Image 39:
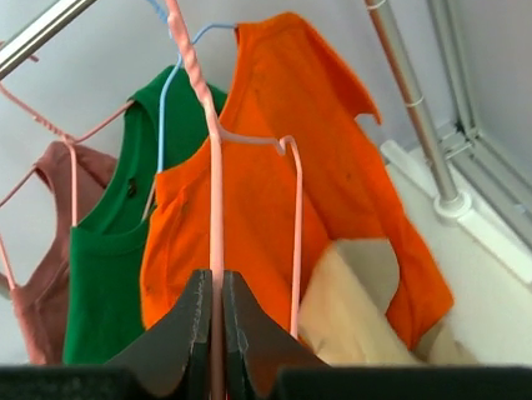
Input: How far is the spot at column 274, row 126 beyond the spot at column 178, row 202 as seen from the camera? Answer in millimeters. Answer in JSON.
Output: {"answer_mm": 145}
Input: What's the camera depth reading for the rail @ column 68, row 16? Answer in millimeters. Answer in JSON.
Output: {"answer_mm": 381}
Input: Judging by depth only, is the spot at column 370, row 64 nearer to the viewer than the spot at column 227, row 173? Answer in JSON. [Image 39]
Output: {"answer": false}
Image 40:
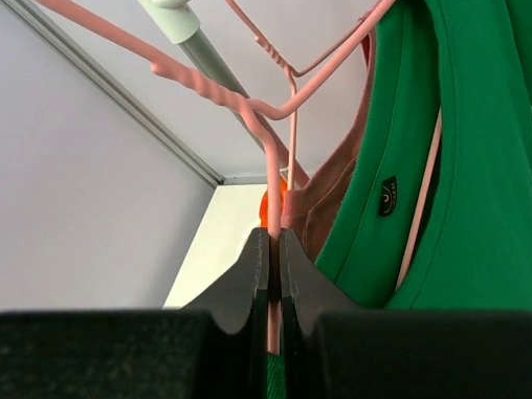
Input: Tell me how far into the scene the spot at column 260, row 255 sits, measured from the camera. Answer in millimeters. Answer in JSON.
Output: {"answer_mm": 113}
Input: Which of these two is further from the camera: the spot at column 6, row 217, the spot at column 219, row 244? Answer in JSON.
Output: {"answer": "spot at column 219, row 244"}
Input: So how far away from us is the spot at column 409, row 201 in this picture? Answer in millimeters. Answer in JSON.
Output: {"answer_mm": 215}
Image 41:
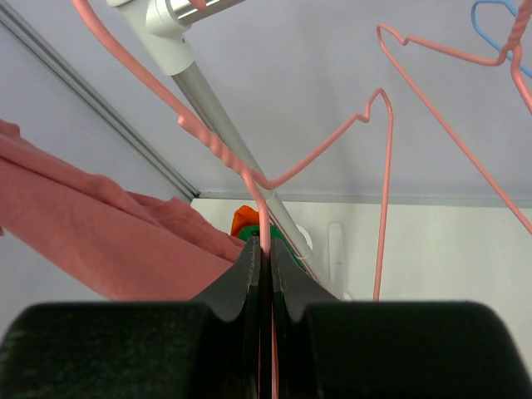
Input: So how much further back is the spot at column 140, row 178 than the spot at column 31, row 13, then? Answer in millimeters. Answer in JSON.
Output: {"answer_mm": 286}
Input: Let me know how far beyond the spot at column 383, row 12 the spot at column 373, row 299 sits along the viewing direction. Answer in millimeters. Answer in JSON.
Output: {"answer_mm": 200}
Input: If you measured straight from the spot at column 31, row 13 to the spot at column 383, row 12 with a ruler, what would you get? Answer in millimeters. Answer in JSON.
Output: {"answer_mm": 634}
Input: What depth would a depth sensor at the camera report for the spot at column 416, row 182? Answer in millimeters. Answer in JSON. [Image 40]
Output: {"answer_mm": 218}
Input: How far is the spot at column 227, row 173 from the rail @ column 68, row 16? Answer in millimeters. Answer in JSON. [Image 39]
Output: {"answer_mm": 189}
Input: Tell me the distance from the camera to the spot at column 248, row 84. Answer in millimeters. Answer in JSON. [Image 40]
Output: {"answer_mm": 736}
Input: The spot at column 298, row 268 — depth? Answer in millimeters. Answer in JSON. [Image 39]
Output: {"answer_mm": 501}
